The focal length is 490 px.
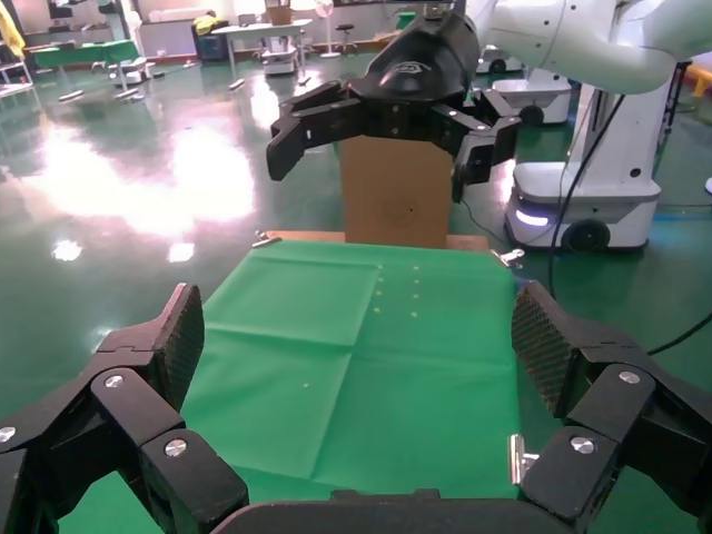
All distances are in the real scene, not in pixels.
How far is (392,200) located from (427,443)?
4.396 ft

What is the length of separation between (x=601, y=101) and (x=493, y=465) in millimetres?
1898

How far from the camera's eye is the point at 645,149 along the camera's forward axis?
2.117m

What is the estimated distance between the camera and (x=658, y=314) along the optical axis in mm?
1981

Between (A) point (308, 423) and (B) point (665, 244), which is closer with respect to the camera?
(A) point (308, 423)

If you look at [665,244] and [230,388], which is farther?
[665,244]

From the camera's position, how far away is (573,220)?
2.271 metres

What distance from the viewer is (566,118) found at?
4.134m

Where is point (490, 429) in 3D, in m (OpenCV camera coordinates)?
(0.193, 0.237, 0.710)

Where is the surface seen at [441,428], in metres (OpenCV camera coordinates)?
(0.123, 0.236, 0.711)

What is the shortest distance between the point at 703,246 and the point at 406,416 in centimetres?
235.7

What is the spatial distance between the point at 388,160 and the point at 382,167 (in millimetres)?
37

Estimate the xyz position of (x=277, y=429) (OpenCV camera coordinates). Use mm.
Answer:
(-117, 241, 707)

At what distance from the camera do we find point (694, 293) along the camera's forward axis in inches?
82.60

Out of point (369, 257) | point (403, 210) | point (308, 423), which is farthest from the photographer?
point (403, 210)

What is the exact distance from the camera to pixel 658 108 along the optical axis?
203.3cm

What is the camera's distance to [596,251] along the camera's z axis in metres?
2.374

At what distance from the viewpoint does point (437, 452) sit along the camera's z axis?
0.676 m

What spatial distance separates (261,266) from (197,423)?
465 mm

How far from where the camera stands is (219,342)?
0.889 meters

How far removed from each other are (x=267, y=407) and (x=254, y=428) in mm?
43

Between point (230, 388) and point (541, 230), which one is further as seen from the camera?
point (541, 230)

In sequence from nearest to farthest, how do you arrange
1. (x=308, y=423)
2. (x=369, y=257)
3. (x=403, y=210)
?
(x=308, y=423) < (x=369, y=257) < (x=403, y=210)
